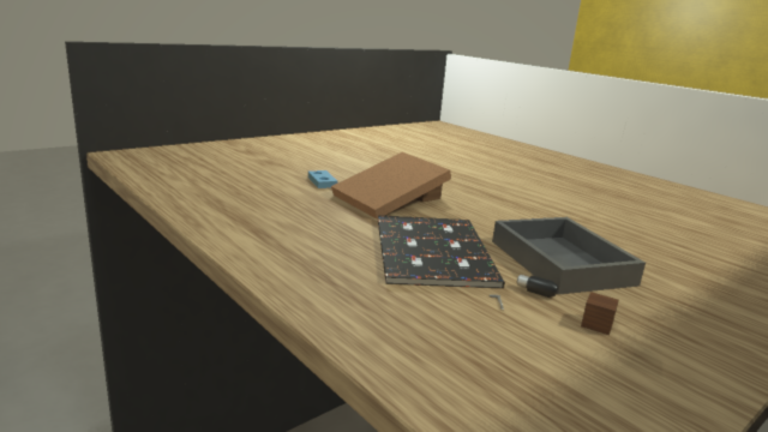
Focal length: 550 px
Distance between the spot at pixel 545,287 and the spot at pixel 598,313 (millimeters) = 74
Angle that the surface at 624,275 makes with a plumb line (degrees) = 0
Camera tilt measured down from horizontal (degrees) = 20
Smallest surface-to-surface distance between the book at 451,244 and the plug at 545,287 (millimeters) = 14
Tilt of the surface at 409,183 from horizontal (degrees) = 17
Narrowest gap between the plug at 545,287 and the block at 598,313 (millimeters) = 40
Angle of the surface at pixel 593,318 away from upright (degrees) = 0
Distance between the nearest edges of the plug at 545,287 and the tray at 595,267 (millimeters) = 5
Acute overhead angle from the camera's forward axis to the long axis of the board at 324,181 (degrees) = 24
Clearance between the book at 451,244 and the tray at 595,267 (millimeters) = 20
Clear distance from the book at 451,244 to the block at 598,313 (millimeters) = 95
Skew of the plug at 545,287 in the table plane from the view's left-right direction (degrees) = 31
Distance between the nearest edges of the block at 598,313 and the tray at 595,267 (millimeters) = 48
